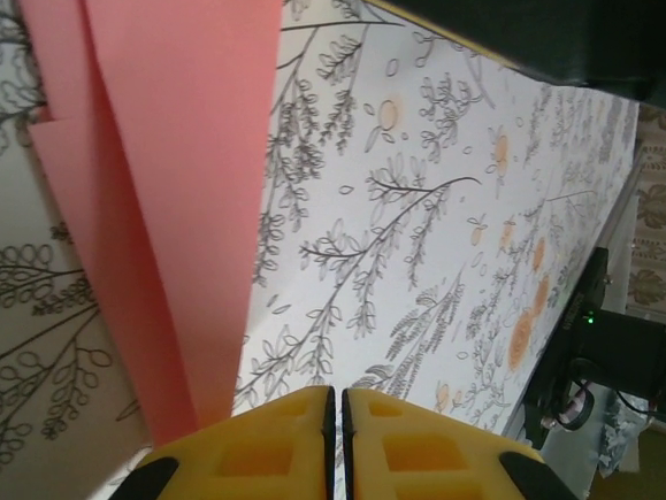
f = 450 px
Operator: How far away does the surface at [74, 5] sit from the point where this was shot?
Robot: 0.07 m
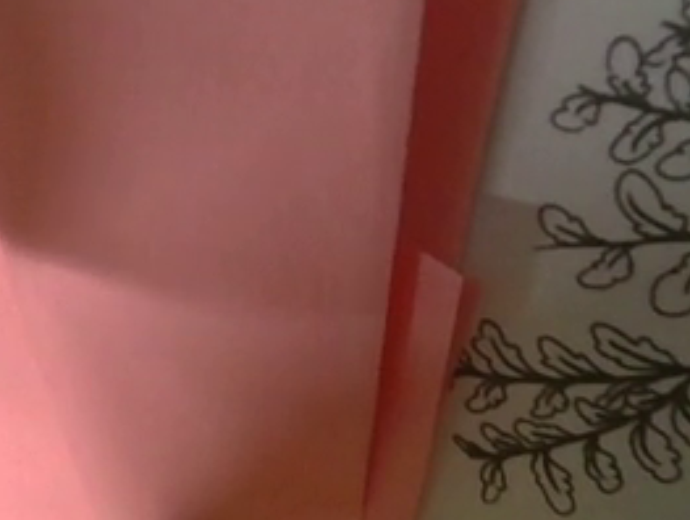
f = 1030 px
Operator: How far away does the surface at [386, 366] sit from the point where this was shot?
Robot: 0.08 m
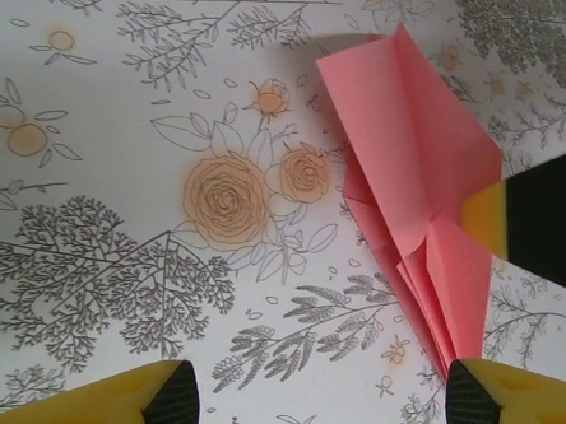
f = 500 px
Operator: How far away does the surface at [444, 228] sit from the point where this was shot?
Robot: 0.24 m
